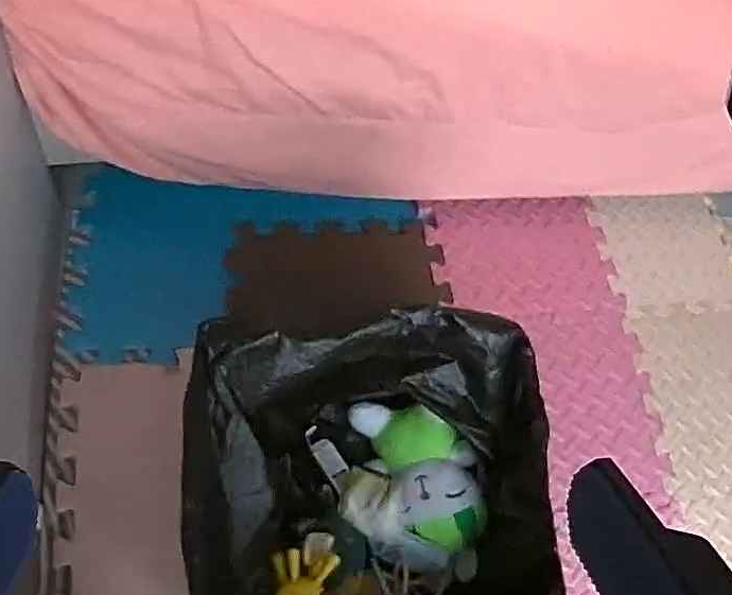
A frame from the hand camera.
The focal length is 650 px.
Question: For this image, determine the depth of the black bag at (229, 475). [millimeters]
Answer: 564 millimeters

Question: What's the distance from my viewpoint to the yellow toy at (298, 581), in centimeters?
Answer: 60.6 centimeters

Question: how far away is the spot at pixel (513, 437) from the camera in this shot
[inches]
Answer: 24.4 inches

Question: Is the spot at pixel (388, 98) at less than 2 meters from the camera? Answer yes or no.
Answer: yes

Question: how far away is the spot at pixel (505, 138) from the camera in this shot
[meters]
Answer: 0.831 meters

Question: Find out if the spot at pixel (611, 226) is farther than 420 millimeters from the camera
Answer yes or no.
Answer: yes

